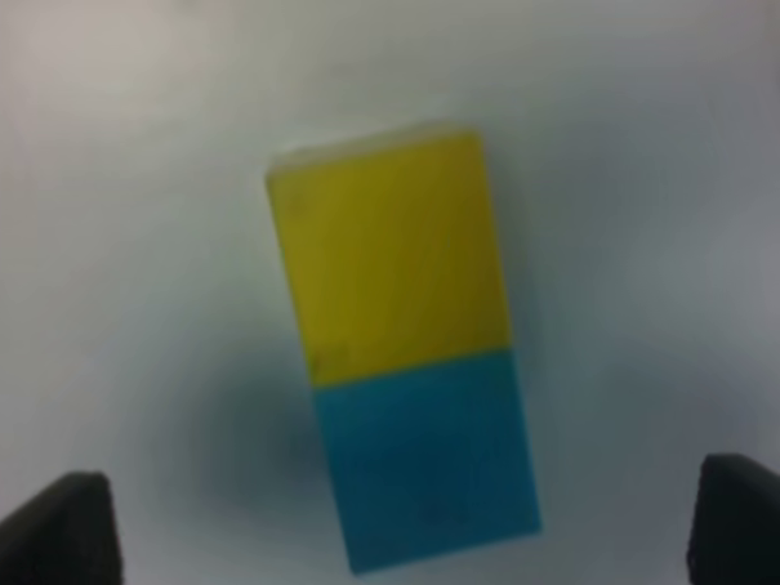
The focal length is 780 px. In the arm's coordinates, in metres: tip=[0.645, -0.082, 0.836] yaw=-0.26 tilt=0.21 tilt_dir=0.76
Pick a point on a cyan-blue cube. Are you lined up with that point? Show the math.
Cyan-blue cube: pixel (426, 456)
Going straight down, the gripper lands at: (356, 421)
Error right in the picture ~ 0.015 m
Error up in the picture ~ -0.009 m
Picture right, in the arm's axes = (cos(yaw), sin(yaw)) = (cos(-0.26), sin(-0.26)) = (0.966, -0.257)
Picture up, in the arm's axes = (-sin(yaw), cos(yaw)) = (0.257, 0.966)
Move = error right * picture right + error up * picture up = 0.015 * (0.966, -0.257) + (-0.009) * (0.257, 0.966) = (0.012, -0.013) m
New position = tip + move = (0.645, -0.082) + (0.012, -0.013) = (0.657, -0.095) m
Length of the move = sqrt(0.012**2 + (-0.013)**2) = 0.018 m
Lined up (within 0.02 m)? 0.018 < 0.02, so yes
